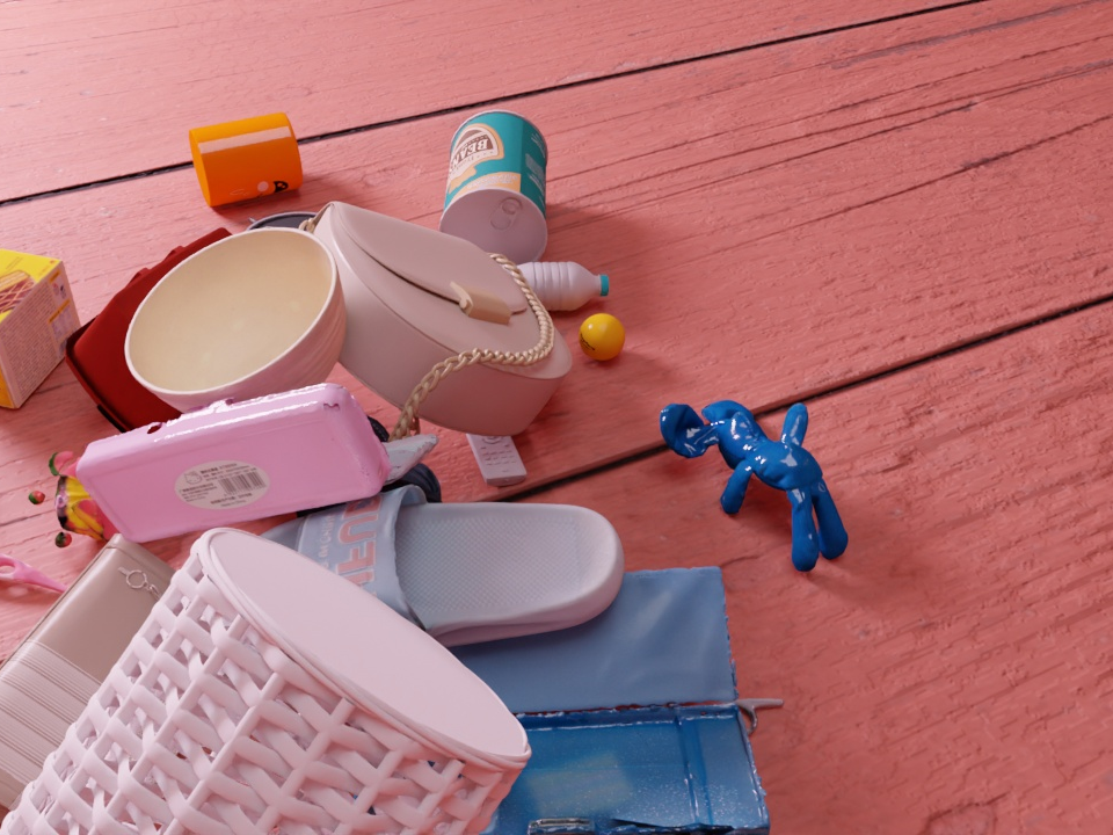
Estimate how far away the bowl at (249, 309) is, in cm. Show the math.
Edge pixels: (127, 327), (346, 327)
Real size across the line of sight ≈ 14.8 cm
Size in pixels = 346 - 127 = 219 px
Focal length ≈ 1060 px
Distance from the camera = focal length * real size / size in pixels = 1060 * 14.8 / 219 = 71.6 cm
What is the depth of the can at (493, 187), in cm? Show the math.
Edge pixels: (510, 111), (510, 260)
Real size across the line of sight ≈ 14.3 cm
Size in pixels = 260 - 111 = 149 px
Distance from the camera = focal length * real size / size in pixels = 1060 * 14.3 / 149 = 101.7 cm
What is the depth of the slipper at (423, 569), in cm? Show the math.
Edge pixels: (263, 537), (623, 564)
Real size across the line of sight ≈ 21.6 cm
Size in pixels = sqrt((623 - 263)^2 + (564 - 537)^2) = 361 px
Distance from the camera = focal length * real size / size in pixels = 1060 * 21.6 / 361 = 63.4 cm
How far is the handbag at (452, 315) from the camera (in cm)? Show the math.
Edge pixels: (340, 353), (571, 353)
Real size across the line of sight ≈ 18.0 cm
Size in pixels = 571 - 340 = 231 px
Distance from the camera = focal length * real size / size in pixels = 1060 * 18.0 / 231 = 82.6 cm
